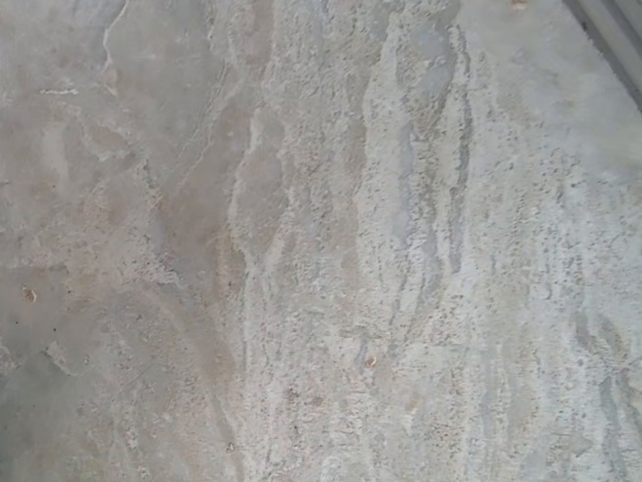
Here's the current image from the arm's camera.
- distance from camera to pixel (261,208)? Tell me briefly.
- From where the picture was taken, pixel (261,208) is about 0.309 metres away.
- What distance is pixel (382,271) from the camera at? Tell me briefly.
- Pixel (382,271) has a depth from the camera of 0.299 metres.
- Which is the closer of the two, pixel (306,372) or pixel (425,109)? Tell me briefly.
- Of pixel (306,372) and pixel (425,109), nearest the camera position is pixel (306,372).
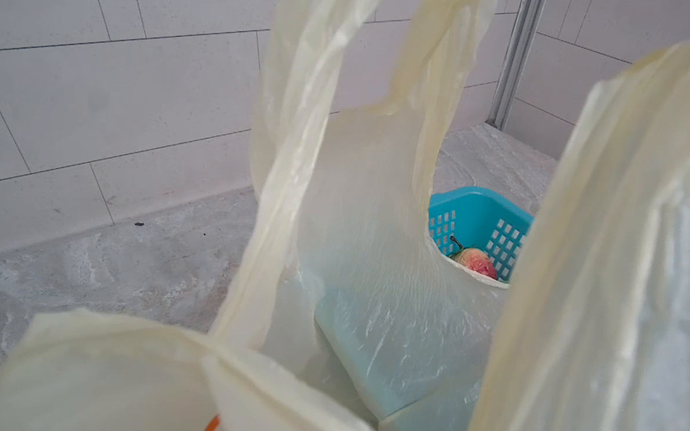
- distance from camera to pixel (13,21)? Tell me briefly.
- From where the picture was taken, pixel (13,21) is about 0.412 metres away.
- What distance is pixel (178,234) from the camera at? Tell me briefly.
- Pixel (178,234) has a depth from the camera of 0.495 metres.
- Which is the closer of the two, pixel (552,35) or pixel (115,185)? Tell me briefly.
- Of pixel (552,35) and pixel (115,185), nearest the camera position is pixel (115,185).
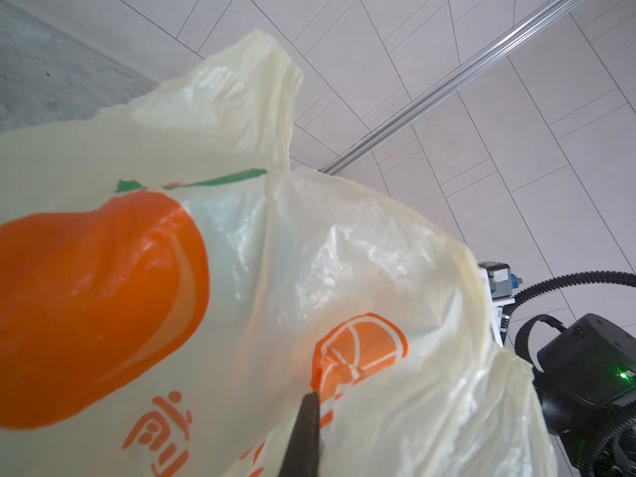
- distance from camera to pixel (365,90)? Tell me briefly.
- From where the picture was taken, pixel (365,90) is about 0.634 metres away.
- What distance is pixel (604,45) from the camera at? Tell me briefly.
- Pixel (604,45) has a depth from the camera of 0.573 metres.
- Which is the closer of the two, pixel (495,136) or pixel (315,406)? Tell me briefly.
- Of pixel (495,136) and pixel (315,406), nearest the camera position is pixel (315,406).
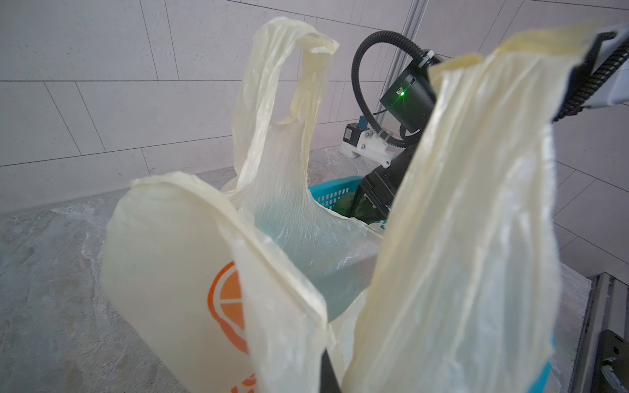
- distance from camera to pixel (305,11)? Tell me briefly.
- From where the picture was taken, pixel (305,11) is about 0.486 metres away.
- What distance is pixel (54,302) from the camera at? Tell me briefly.
- Pixel (54,302) has a depth from the camera of 0.292 metres.
- Which is the closer of the two, pixel (65,255) or pixel (111,150)? Tell me briefly.
- Of pixel (65,255) and pixel (111,150), nearest the camera position is pixel (65,255).
